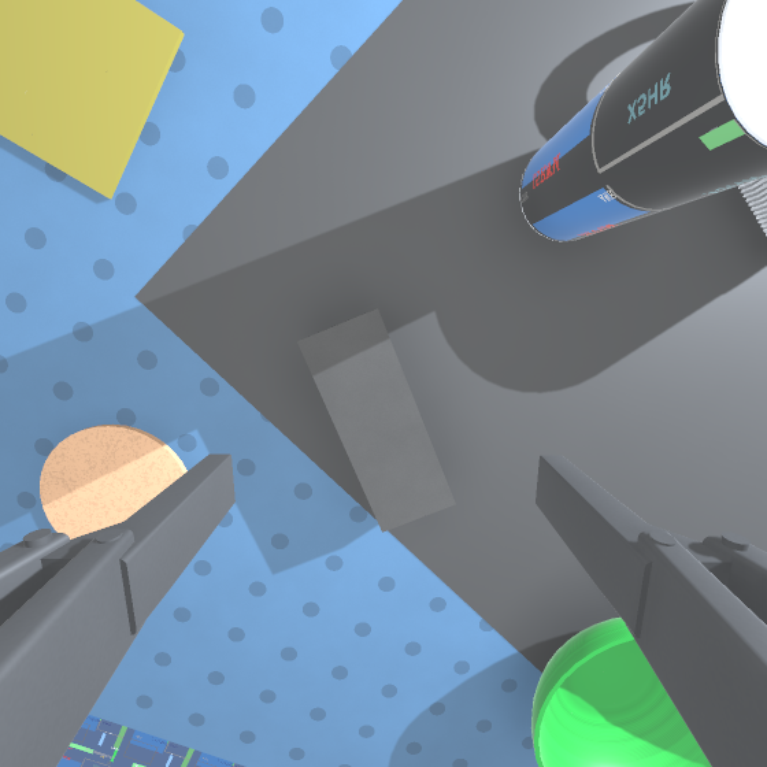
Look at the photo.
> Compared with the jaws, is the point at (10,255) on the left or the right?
left
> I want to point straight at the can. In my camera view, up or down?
up
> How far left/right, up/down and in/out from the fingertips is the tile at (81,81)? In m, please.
0.154 left, 0.169 up and 0.100 forward
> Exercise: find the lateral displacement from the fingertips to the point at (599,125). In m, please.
0.075 right
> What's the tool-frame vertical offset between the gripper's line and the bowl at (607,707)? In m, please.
0.224 down
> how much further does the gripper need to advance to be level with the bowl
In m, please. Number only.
0.102
